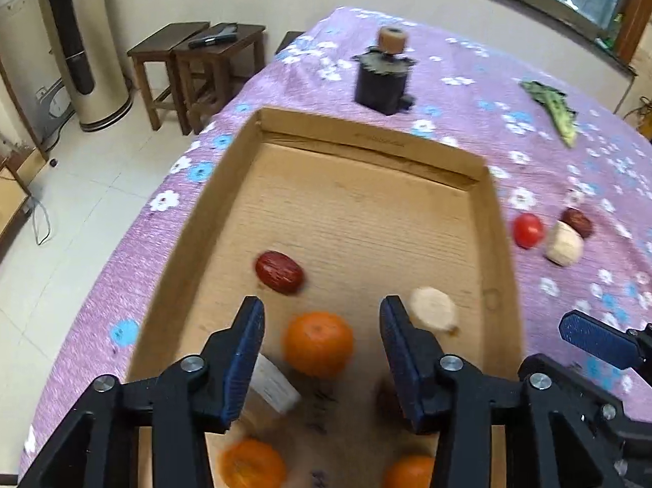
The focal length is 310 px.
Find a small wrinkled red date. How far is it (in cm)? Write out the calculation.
Position in the image: (279, 271)
Endpoints: (257, 257), (300, 286)
Span in the image = √((300 - 257)² + (286 - 257)²) = 52 px
Actual span ≈ 3.1 cm
Distance from the camera = focal length · actual span / span in the image = 310 · 3.1 / 52 = 18.5 cm
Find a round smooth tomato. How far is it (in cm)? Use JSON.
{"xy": [528, 230], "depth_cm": 22.3}
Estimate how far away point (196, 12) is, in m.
1.194
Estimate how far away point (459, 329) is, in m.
0.187
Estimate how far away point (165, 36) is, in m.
1.122
